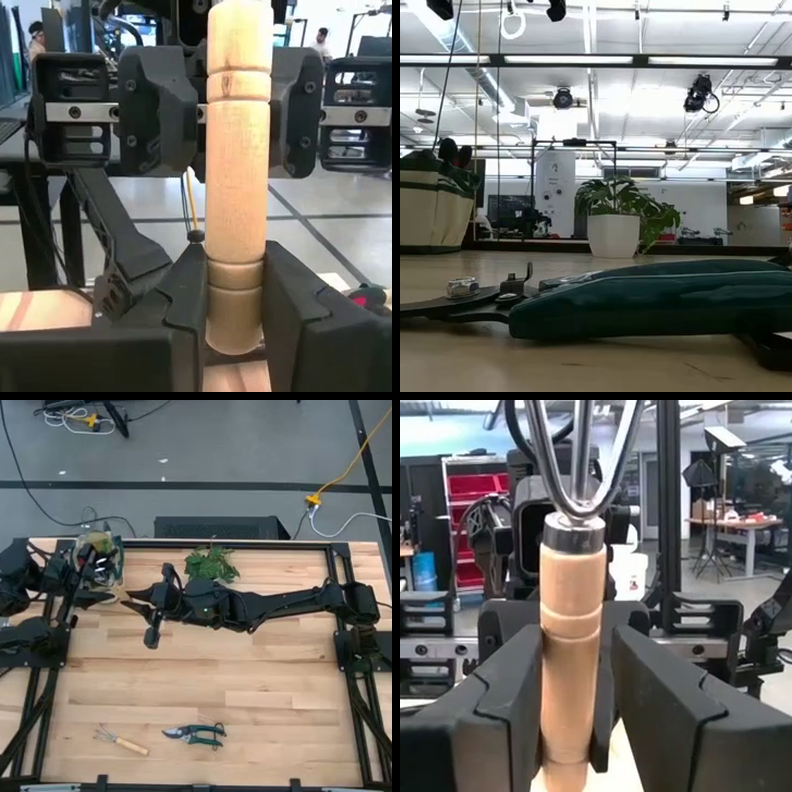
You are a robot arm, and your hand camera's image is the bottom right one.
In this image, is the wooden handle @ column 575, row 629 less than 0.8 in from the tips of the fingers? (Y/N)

Y

